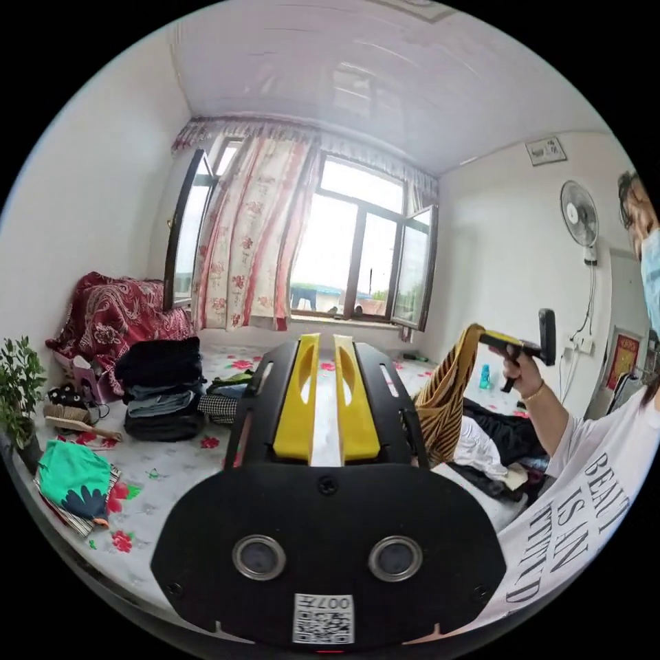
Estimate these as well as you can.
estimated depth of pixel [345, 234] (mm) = 2144
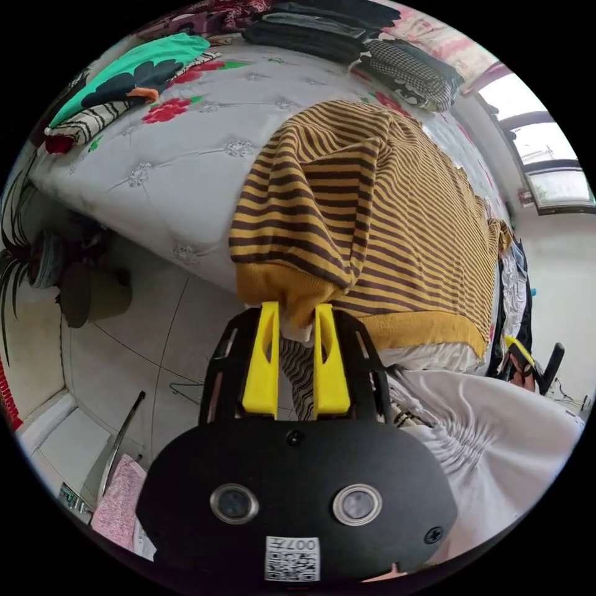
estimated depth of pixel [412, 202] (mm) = 223
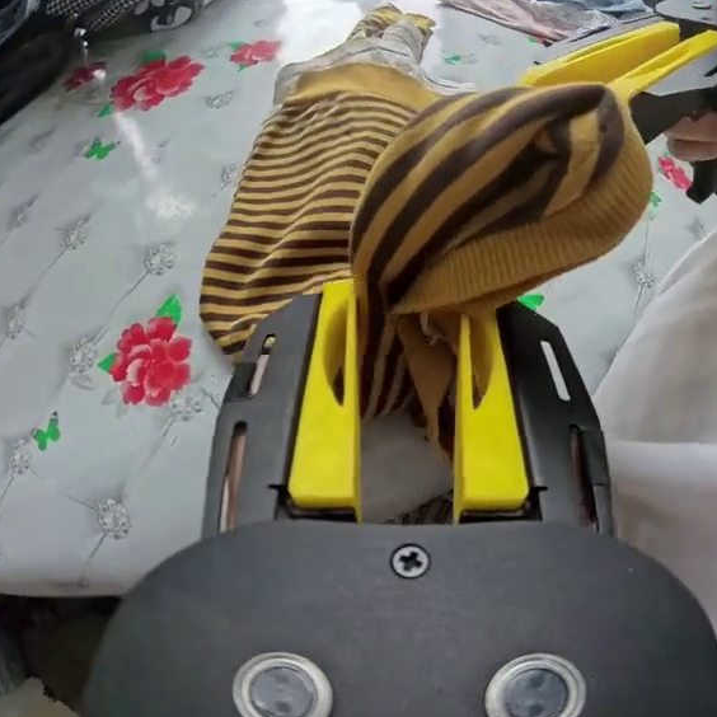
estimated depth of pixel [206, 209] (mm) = 329
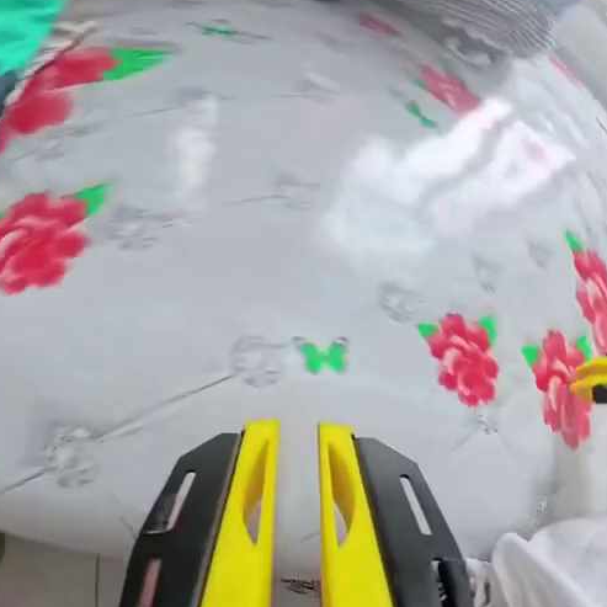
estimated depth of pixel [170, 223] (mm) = 222
